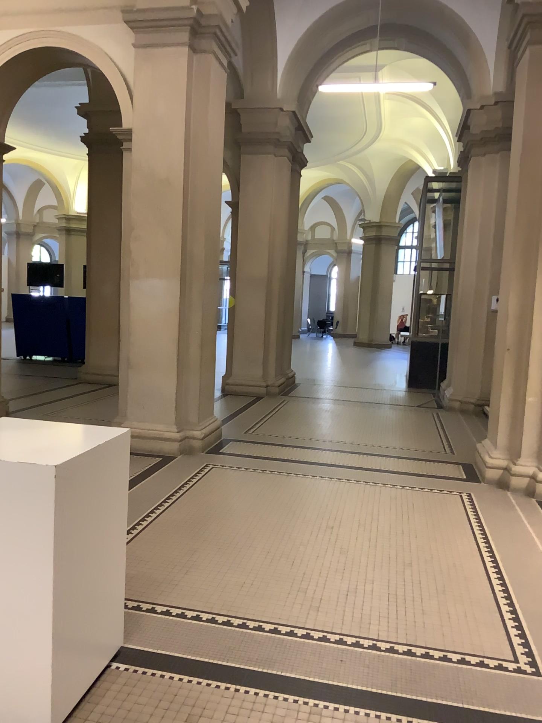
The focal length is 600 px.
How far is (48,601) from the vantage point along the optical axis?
2031 millimetres

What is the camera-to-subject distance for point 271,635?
282 cm

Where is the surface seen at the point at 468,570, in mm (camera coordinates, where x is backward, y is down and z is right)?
(-3621, 1304, 1195)

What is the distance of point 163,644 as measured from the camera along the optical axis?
2.71 m

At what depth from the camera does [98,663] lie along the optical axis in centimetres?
246

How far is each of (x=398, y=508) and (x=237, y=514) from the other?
1251mm

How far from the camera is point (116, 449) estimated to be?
8.18ft

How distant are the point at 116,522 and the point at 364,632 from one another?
132 cm

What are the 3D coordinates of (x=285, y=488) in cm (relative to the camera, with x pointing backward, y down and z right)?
(-497, 111, 13)

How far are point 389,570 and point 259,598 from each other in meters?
0.87

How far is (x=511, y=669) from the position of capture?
2650 millimetres

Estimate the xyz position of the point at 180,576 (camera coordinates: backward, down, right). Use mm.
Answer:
(-3352, 1239, -497)

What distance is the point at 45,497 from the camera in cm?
201

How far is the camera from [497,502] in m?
4.83

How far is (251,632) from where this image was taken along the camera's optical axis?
2.83 metres

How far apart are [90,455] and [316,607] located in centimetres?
154
